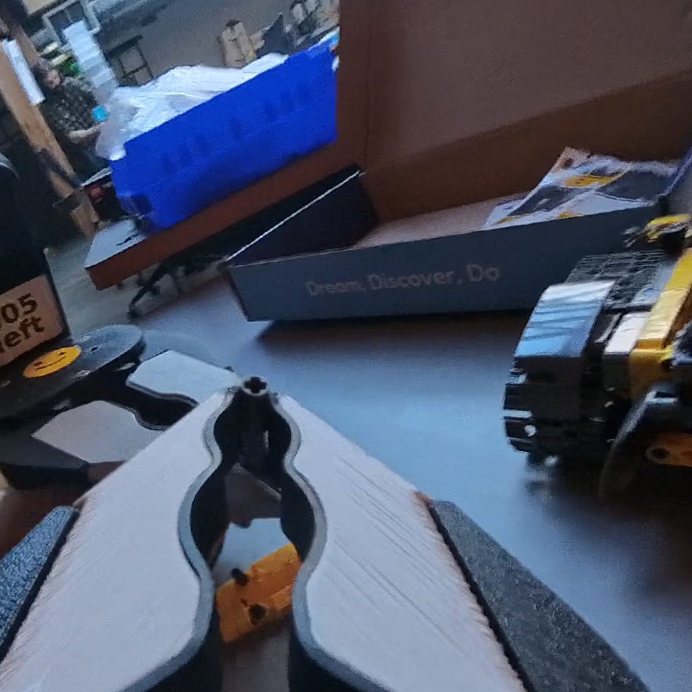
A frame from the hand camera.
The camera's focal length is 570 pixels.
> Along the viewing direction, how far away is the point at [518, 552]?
The depth is 22.5 cm.
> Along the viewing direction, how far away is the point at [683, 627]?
The depth is 18.1 cm.
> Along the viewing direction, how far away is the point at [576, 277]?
The depth is 30.0 cm.
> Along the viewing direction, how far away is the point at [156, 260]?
The depth is 72.9 cm.
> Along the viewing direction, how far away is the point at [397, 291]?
The depth is 42.1 cm.
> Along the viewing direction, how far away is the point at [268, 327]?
The depth is 52.9 cm.
